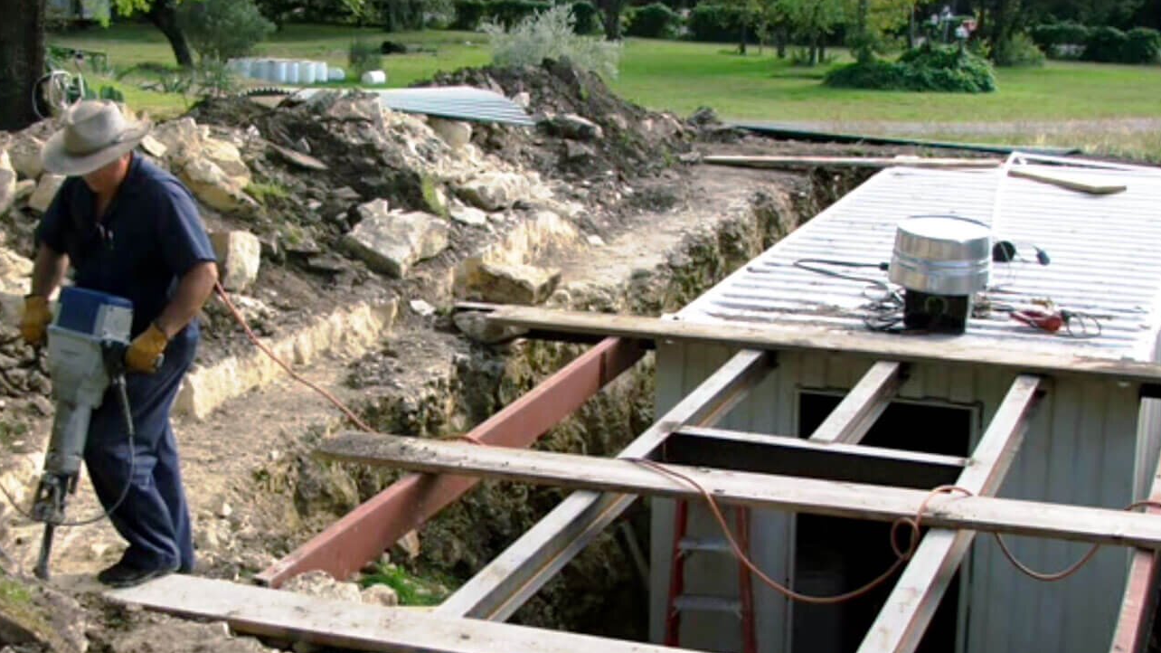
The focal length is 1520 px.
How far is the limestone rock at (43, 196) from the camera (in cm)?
898.4
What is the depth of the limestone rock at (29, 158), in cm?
928.1
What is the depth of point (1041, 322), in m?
9.461
